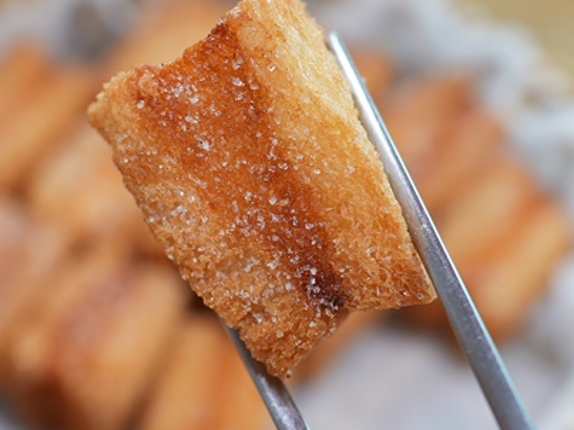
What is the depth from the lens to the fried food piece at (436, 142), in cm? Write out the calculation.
Edges: (409, 84), (462, 189)
True size across the line of sight ≈ 3.5 cm
Size in pixels = √((462 − 409)² + (189 − 84)²) = 118 px
Focal length ≈ 1100 px
Distance from the camera = focal length × true size / size in pixels = 1100 × 3.5 / 118 = 32.6 cm
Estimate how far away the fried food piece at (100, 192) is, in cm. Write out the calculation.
Edges: (56, 149), (166, 257)
True size across the line of sight ≈ 4.5 cm
Size in pixels = √((166 − 56)² + (257 − 149)²) = 154 px
Distance from the camera = focal length × true size / size in pixels = 1100 × 4.5 / 154 = 32.1 cm
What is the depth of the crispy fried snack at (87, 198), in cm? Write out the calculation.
Edges: (53, 151), (164, 257)
True size across the line of sight ≈ 4.5 cm
Size in pixels = √((164 − 53)² + (257 − 151)²) = 153 px
Distance from the camera = focal length × true size / size in pixels = 1100 × 4.5 / 153 = 32.4 cm
